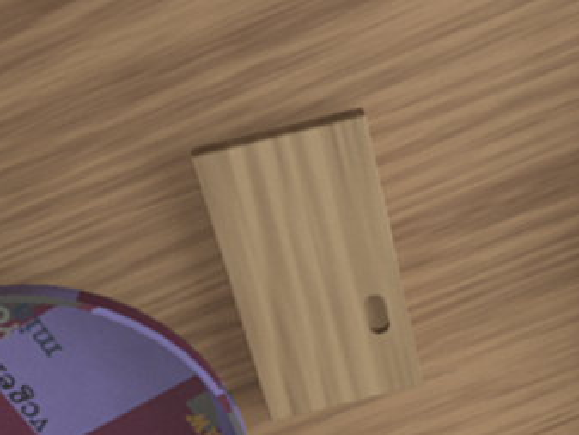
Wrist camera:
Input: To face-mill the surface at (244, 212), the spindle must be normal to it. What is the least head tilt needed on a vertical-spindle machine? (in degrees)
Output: 0
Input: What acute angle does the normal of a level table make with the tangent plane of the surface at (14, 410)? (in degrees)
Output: 90
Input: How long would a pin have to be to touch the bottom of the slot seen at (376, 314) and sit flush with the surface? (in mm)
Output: 4
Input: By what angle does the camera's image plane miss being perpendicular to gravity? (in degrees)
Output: 20
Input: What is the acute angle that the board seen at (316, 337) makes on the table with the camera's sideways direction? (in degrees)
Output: 76
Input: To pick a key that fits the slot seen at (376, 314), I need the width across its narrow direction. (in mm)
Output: 7
